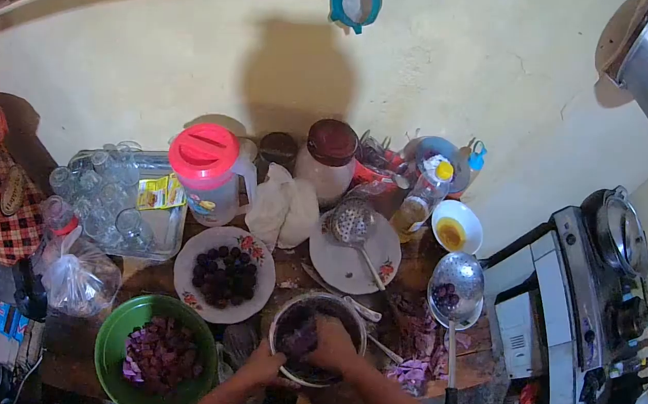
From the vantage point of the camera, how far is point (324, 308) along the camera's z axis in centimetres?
57.1

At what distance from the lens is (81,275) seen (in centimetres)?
49.1

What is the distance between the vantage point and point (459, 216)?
0.79m

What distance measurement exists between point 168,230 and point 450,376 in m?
0.71

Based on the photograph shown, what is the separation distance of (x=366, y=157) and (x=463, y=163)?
28.1 centimetres

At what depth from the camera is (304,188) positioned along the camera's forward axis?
0.66m

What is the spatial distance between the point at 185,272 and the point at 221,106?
0.36 metres

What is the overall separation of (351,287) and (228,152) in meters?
0.39

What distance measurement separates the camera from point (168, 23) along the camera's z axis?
0.45 m

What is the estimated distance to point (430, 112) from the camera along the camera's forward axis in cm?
69.0

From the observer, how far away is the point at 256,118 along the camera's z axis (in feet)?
2.18

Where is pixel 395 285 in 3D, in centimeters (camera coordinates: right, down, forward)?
(16.9, 19.2, 70.9)

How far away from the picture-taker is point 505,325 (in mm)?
1532

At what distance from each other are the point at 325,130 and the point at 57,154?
790mm

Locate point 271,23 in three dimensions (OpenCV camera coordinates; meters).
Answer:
(-0.081, -0.308, 0.477)

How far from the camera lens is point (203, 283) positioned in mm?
614

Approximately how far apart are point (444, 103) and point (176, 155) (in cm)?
57.8

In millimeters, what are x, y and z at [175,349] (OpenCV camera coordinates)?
(-288, 297, 531)
